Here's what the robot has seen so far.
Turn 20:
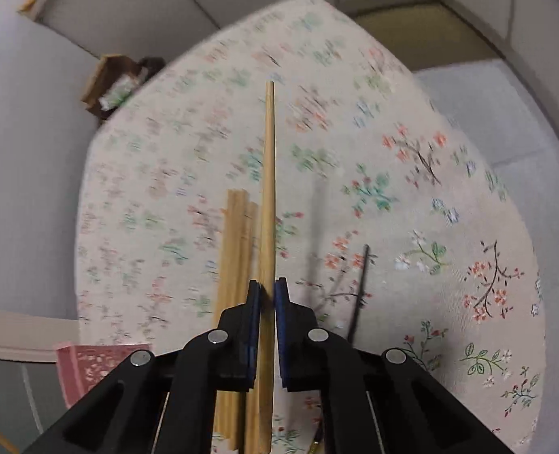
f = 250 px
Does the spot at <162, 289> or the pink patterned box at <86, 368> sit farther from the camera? Farther: the spot at <162, 289>
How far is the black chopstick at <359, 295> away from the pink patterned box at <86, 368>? Close to 25.0cm.
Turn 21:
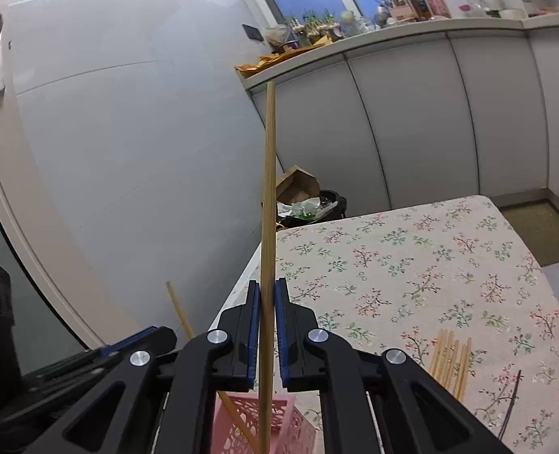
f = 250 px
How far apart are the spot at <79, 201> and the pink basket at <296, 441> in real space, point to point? roughly 48.5cm
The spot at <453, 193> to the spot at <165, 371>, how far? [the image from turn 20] Roughly 20.1cm.
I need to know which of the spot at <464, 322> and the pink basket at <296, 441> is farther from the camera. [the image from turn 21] Probably the spot at <464, 322>.
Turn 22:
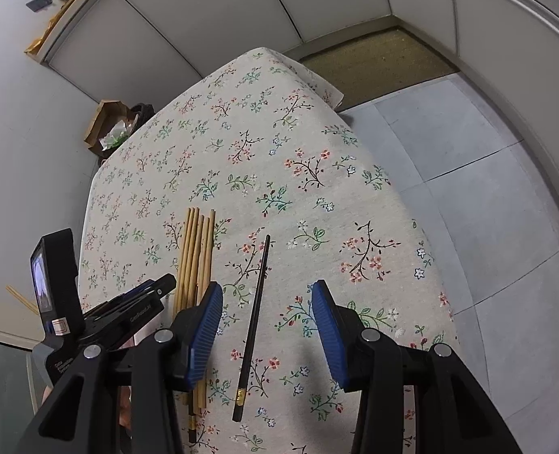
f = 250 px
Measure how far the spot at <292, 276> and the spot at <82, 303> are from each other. Looks like 44.9cm.
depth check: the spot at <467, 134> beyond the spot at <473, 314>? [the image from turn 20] yes
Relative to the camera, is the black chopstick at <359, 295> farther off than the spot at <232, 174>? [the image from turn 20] no
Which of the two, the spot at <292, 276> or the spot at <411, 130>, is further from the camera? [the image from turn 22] I think the spot at <411, 130>.
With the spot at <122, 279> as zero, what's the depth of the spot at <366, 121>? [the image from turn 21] Depth difference is 39.5cm.
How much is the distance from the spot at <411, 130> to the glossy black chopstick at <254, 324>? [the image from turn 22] Close to 61.2cm.
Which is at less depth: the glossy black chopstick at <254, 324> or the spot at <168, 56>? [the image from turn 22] I'd say the glossy black chopstick at <254, 324>.
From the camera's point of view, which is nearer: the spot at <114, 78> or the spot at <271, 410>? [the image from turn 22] I'd say the spot at <271, 410>.
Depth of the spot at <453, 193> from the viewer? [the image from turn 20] That's 15.2cm.
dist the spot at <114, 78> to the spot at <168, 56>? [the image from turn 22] roughly 23.5cm
